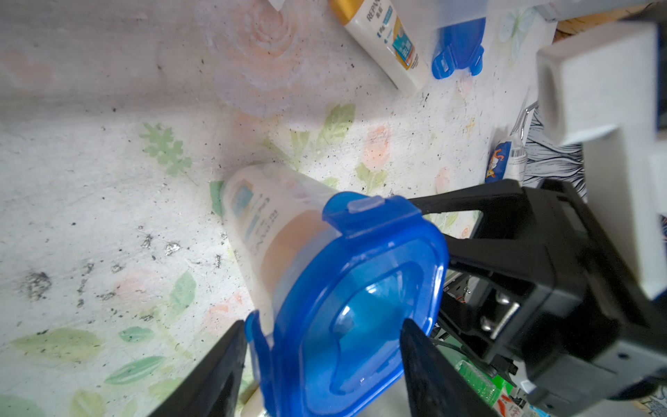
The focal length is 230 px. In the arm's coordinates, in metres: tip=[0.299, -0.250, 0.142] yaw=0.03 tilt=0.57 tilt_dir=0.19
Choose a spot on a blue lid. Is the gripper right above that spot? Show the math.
Blue lid: at (459, 51)
Going straight down, the gripper lands at: (242, 212)
Offset right in the image ≈ 0.279 m
Offset up in the image ≈ 0.135 m
Image right, in the arm's axes = (cos(yaw), sin(yaw)) = (cos(0.03), sin(0.03)) = (1.000, 0.030)
Image up, in the arm's axes = (-sin(yaw), cos(yaw)) = (-0.030, 1.000)
Move = offset right × image right + offset up × image up = 0.279 × (1.000, 0.030) + 0.135 × (-0.030, 1.000) = (0.275, 0.143) m
Goal = tip + move = (0.299, -0.250) + (0.275, 0.143) = (0.574, -0.107) m
Length of the move = √(0.275² + 0.143²) = 0.310 m
Lined up (within 0.02 m)? 0.310 ≥ 0.02, so no
